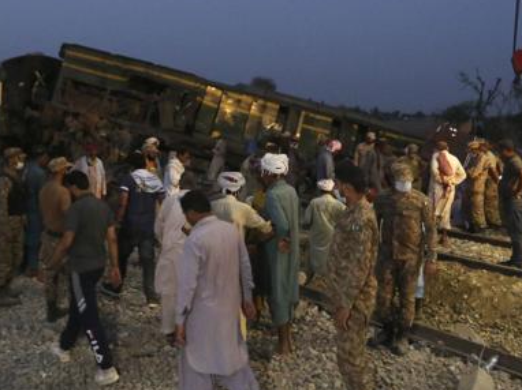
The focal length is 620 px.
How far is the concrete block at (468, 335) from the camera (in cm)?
664.5
